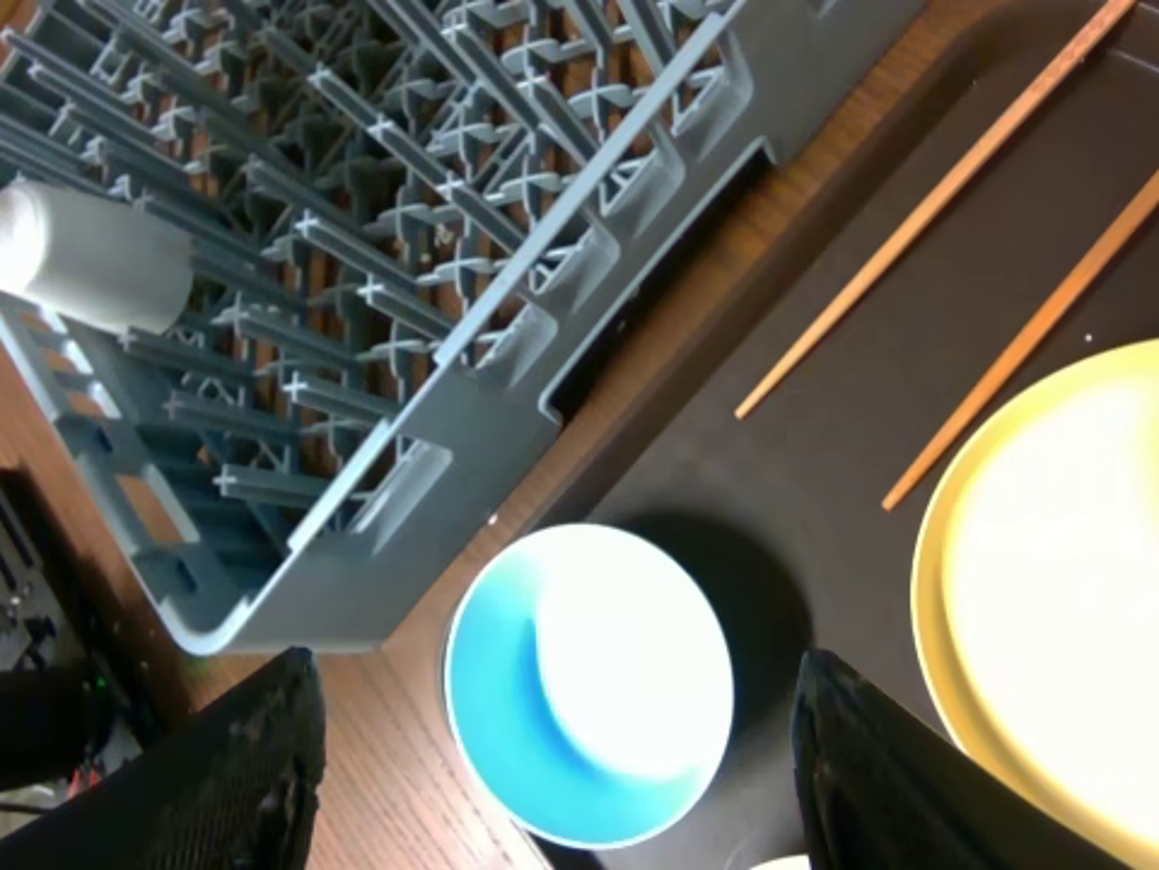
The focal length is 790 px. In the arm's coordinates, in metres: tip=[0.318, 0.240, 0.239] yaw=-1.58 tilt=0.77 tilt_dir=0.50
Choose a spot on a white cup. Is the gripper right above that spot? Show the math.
White cup: at (76, 252)
Where the gripper would land: (810, 646)
Gap right in the image ≈ -0.328 m
Gap up in the image ≈ 0.185 m
Image right, in the arm's axes = (cos(yaw), sin(yaw)) = (cos(-1.58), sin(-1.58)) = (-0.009, -1.000)
Image up, in the arm's axes = (-sin(yaw), cos(yaw)) = (1.000, -0.009)
Move = gap right × image right + gap up × image up = -0.328 × (-0.009, -1.000) + 0.185 × (1.000, -0.009) = (0.188, 0.326) m
Target = tip + move = (0.318, 0.240) + (0.188, 0.326) = (0.506, 0.566) m
Length of the move = √(0.188² + 0.326²) = 0.376 m
Lined up (within 0.02 m)? 0.376 ≥ 0.02, so no
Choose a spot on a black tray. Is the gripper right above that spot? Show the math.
Black tray: at (752, 494)
Where the gripper would land: (810, 646)
Gap right in the image ≈ -0.020 m
Gap up in the image ≈ 0.061 m
Image right, in the arm's axes = (cos(yaw), sin(yaw)) = (cos(-1.58), sin(-1.58)) = (-0.009, -1.000)
Image up, in the arm's axes = (-sin(yaw), cos(yaw)) = (1.000, -0.009)
Move = gap right × image right + gap up × image up = -0.020 × (-0.009, -1.000) + 0.061 × (1.000, -0.009) = (0.061, 0.019) m
Target = tip + move = (0.318, 0.240) + (0.061, 0.019) = (0.379, 0.259) m
Length of the move = √(0.061² + 0.019²) = 0.064 m
Lined up (within 0.02 m)? 0.064 ≥ 0.02, so no
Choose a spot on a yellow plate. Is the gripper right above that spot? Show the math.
Yellow plate: at (1121, 588)
Where the gripper would land: (810, 646)
Gap right in the image ≈ 0.106 m
Gap up in the image ≈ 0.022 m
Image right, in the arm's axes = (cos(yaw), sin(yaw)) = (cos(-1.58), sin(-1.58)) = (-0.009, -1.000)
Image up, in the arm's axes = (-sin(yaw), cos(yaw)) = (1.000, -0.009)
Move = gap right × image right + gap up × image up = 0.106 × (-0.009, -1.000) + 0.022 × (1.000, -0.009) = (0.021, -0.106) m
Target = tip + move = (0.318, 0.240) + (0.021, -0.106) = (0.339, 0.134) m
Length of the move = √(0.021² + (-0.106)²) = 0.108 m
Lined up (within 0.02 m)? 0.108 ≥ 0.02, so no
